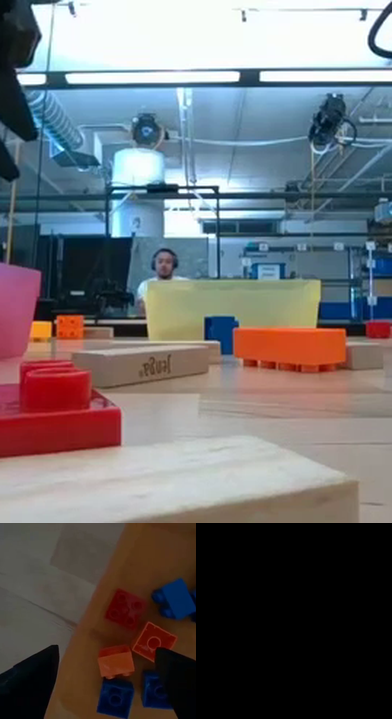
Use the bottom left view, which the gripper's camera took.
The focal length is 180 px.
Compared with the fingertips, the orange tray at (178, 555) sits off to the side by 8 cm to the right.
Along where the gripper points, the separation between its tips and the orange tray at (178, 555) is 10 cm.
